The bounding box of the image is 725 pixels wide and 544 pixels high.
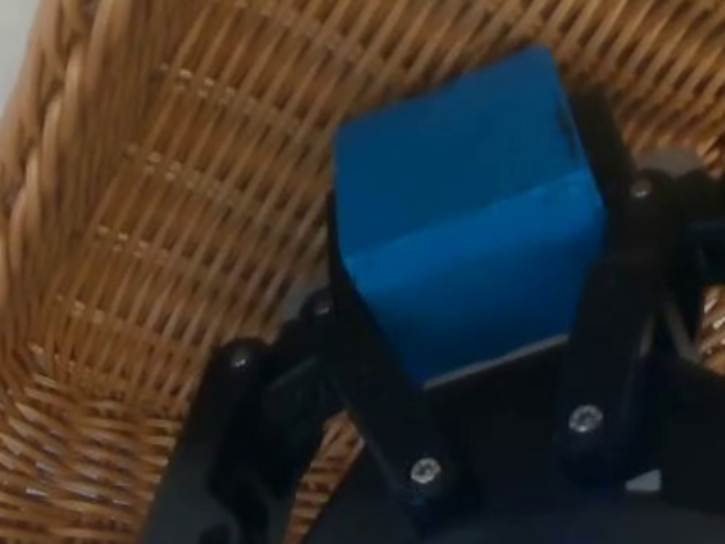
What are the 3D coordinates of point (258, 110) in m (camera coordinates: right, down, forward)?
(-0.025, -0.038, 0.275)

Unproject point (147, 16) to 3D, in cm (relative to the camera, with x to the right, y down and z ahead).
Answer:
(-4.0, -4.7, 21.6)

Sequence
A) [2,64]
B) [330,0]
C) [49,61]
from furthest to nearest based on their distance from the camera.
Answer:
[2,64]
[330,0]
[49,61]

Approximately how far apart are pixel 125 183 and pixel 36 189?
67mm

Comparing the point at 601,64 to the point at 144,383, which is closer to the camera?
the point at 601,64

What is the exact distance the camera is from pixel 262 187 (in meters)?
0.291

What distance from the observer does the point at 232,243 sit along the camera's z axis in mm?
300

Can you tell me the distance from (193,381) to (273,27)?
116mm

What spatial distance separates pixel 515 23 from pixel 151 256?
0.111 m

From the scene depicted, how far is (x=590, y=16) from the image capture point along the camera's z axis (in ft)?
0.863

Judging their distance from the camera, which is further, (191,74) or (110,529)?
(110,529)

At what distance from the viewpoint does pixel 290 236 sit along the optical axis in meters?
0.300

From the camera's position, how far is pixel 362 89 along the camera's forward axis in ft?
0.894

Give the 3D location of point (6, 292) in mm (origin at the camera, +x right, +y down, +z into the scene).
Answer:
(-76, 5, 246)

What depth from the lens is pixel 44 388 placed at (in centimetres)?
33.3

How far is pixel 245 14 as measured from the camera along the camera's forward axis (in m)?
0.260

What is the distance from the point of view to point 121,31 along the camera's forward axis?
20.3 cm

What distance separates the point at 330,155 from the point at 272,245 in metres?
0.031

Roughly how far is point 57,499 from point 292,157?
12.4 centimetres

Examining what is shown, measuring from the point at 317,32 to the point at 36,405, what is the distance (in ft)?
0.471

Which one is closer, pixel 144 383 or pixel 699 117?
pixel 699 117

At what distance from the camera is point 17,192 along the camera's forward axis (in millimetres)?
225

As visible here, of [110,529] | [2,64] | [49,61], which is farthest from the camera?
[110,529]
